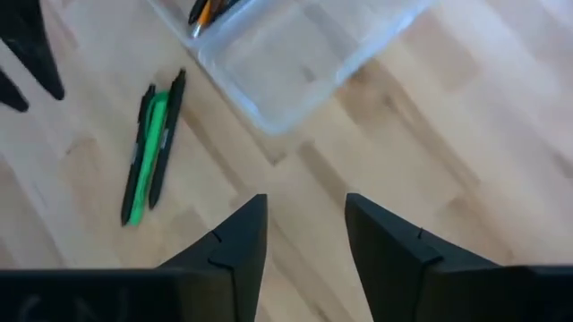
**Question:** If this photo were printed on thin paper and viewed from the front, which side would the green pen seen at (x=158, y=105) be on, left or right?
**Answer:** left

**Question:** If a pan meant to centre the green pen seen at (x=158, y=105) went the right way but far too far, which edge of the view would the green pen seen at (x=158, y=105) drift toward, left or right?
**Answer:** right

